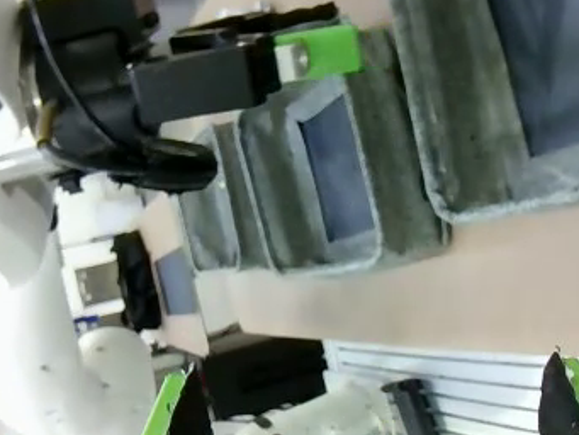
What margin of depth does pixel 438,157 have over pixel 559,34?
Roughly 60 mm.
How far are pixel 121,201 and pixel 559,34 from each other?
Roughly 5588 mm.
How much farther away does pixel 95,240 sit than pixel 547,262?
Roughly 5274 mm.
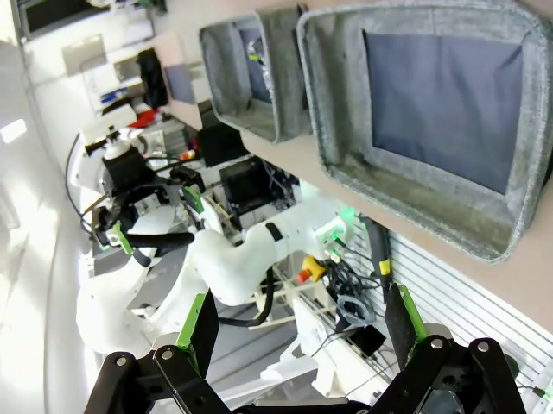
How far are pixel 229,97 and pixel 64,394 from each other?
Roughly 2537 mm.
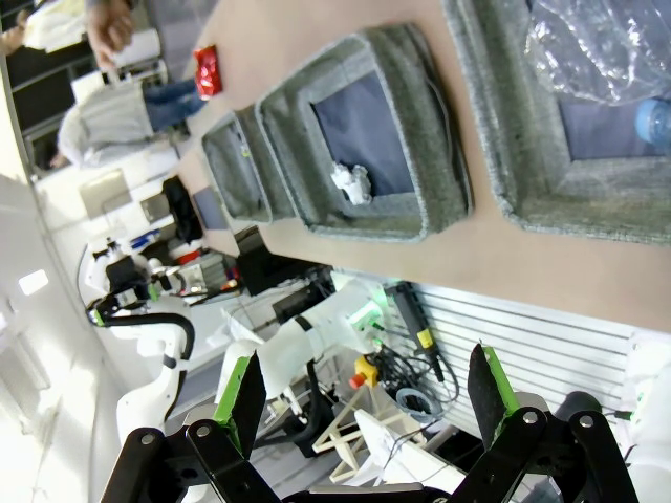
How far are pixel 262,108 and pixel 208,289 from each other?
Roughly 1778 mm.
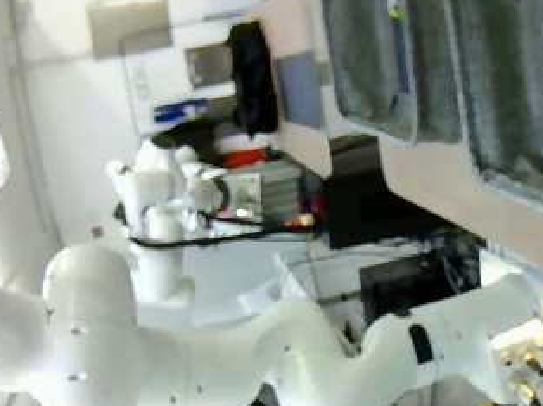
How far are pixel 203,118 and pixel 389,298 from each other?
Roughly 3521 mm.
